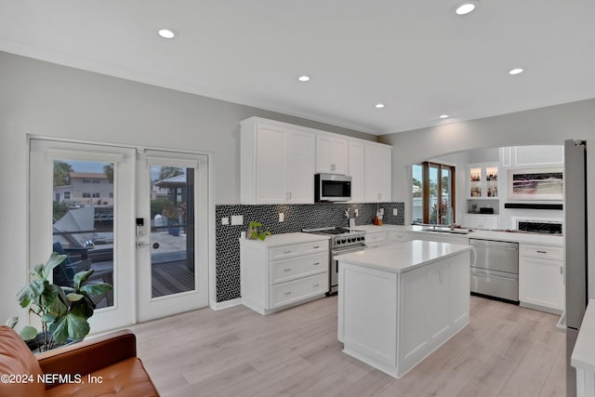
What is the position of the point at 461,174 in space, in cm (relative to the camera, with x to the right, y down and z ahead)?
(429, -63, 803)

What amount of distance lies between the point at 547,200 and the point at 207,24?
7.69 m

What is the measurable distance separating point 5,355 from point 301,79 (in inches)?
124

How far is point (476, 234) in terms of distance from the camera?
178 inches

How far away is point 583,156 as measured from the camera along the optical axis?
167 centimetres

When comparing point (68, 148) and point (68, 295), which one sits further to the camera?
point (68, 148)

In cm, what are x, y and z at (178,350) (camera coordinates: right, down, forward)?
(-110, 141, 284)

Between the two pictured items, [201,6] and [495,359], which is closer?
[201,6]

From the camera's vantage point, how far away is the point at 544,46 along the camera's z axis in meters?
2.58

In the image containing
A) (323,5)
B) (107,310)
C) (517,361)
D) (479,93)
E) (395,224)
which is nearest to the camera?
(323,5)

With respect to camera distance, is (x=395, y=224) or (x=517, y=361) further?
(x=395, y=224)

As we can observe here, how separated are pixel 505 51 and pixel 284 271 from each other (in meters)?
3.14

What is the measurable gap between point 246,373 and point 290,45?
2.76m

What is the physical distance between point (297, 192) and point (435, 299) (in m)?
2.22

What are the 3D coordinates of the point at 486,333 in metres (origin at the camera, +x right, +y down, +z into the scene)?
(1.98, 1.41, 3.22)

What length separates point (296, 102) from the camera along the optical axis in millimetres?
4215

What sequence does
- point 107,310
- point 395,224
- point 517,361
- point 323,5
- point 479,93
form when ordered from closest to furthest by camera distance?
1. point 323,5
2. point 517,361
3. point 107,310
4. point 479,93
5. point 395,224

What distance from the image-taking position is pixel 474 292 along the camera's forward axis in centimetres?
442

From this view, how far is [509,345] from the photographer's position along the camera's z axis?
2.97m

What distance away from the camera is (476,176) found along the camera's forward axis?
809 centimetres

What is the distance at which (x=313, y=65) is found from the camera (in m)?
3.03

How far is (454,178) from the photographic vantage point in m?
7.69

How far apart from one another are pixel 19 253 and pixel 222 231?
1.93 m
